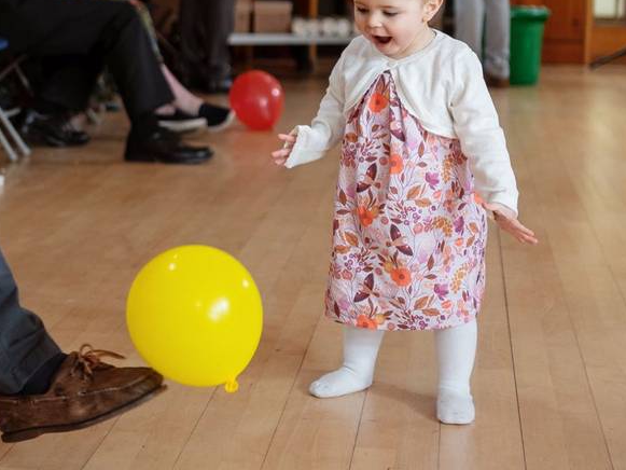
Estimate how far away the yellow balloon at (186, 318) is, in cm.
201.4
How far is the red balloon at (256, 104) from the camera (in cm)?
580.5
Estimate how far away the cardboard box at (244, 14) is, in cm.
818.8
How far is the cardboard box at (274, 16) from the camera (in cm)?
820.3
